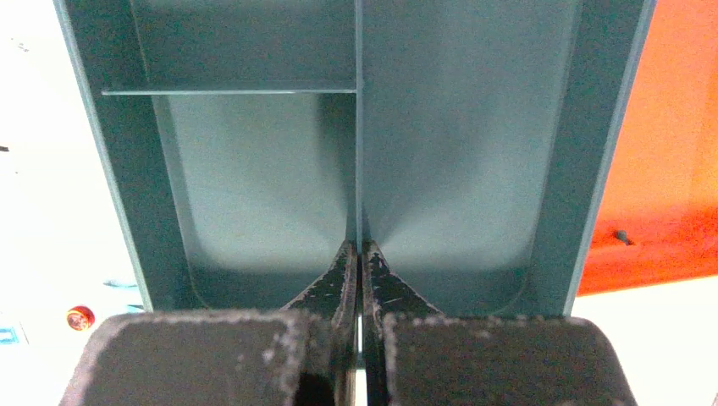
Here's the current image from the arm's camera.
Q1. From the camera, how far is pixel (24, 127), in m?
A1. 0.308m.

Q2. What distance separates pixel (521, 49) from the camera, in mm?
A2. 122mm.

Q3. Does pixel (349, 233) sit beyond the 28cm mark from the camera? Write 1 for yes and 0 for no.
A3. 0

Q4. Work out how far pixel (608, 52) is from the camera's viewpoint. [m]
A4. 0.109m.

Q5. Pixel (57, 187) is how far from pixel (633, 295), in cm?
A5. 52.8cm.

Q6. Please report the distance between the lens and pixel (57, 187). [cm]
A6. 32.3cm.

